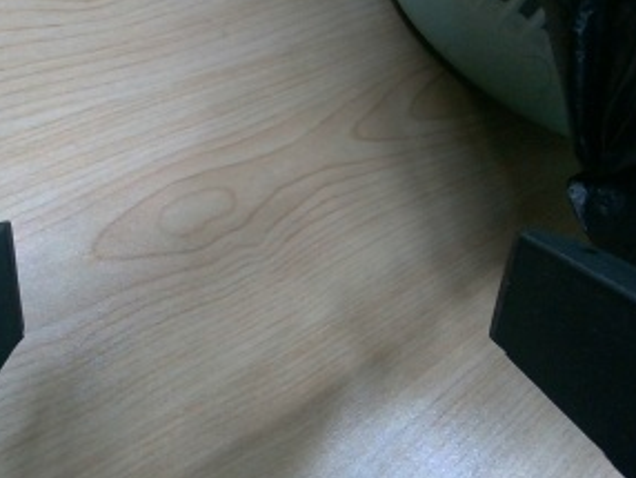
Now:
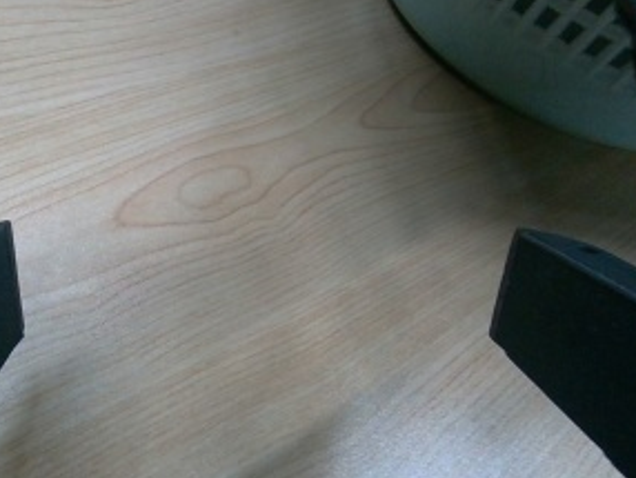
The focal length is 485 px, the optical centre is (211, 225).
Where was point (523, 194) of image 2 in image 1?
[522, 209]
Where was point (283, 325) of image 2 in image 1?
[265, 364]
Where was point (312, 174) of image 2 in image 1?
[300, 194]
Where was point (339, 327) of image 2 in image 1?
[323, 364]
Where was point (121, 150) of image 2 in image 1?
[98, 173]
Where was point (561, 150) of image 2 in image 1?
[565, 158]
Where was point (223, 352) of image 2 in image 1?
[201, 395]
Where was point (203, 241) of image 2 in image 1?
[183, 273]
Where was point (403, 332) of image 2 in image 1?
[390, 367]
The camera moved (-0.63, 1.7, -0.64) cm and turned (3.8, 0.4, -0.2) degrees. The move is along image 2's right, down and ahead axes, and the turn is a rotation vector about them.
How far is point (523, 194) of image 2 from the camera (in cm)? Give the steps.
Same point in image 1: (522, 209)
Lens distortion: small
Without the rotation = (522, 209) rotated by (-3.8, -0.4, 0.2) degrees = (517, 242)
Shift in y = 242 - 194 = 48 px
Pixels from centre = 242 - 225 = 17 px
Depth = (focal length × move down - pixels from centre × move ahead) / shift = (485 × 1.7 - 17 × (-0.64)) / 48 = (824.5 - (-10.88)) / 48 = 835.38 / 48 = 17.4 cm
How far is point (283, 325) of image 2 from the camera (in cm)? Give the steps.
Same point in image 1: (265, 364)
Lens distortion: small
Without the rotation = (265, 364) rotated by (-3.8, -0.4, 0.2) degrees = (262, 400)
Shift in y = 400 - 325 = 75 px
Pixels from centre = 400 - 225 = 175 px
Depth = (focal length × move down - pixels from centre × move ahead) / shift = (485 × 1.7 - 175 × (-0.64)) / 75 = (824.5 - (-112)) / 75 = 936.5 / 75 = 12.5 cm
